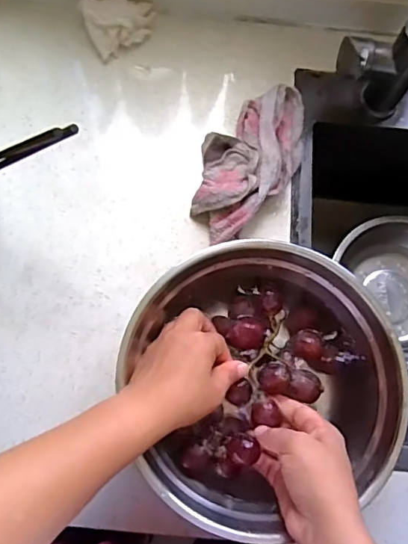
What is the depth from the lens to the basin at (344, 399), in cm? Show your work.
Edge pixels: (261, 240), (261, 543)
Physical size across the line of sight ≈ 28.7 cm
Apparent size = 543 − 240 = 303 px
Focal length ≈ 500 px
Distance from the camera = focal length × physical size / apparent size = 500 × 28.7 / 303 = 47.4 cm
